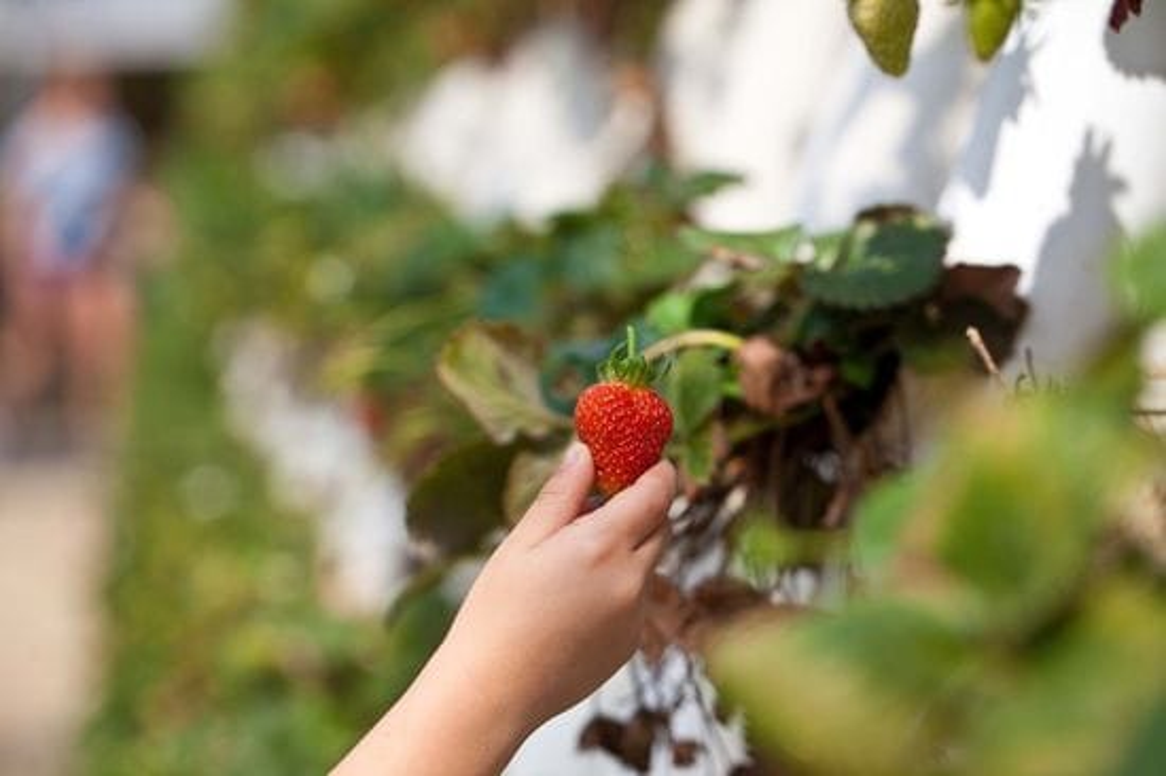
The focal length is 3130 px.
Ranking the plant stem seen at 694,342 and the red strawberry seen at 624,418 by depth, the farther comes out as the plant stem.
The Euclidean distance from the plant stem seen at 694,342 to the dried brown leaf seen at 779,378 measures 1.3 in.
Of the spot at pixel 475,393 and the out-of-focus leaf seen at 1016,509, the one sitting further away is the spot at pixel 475,393.
